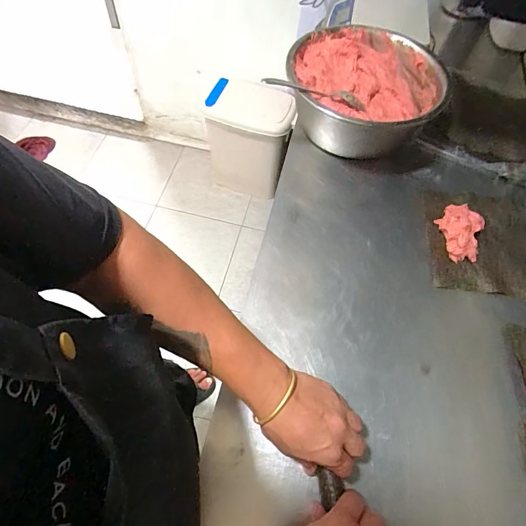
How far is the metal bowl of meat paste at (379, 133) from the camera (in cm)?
70.2
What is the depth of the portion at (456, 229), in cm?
61.6
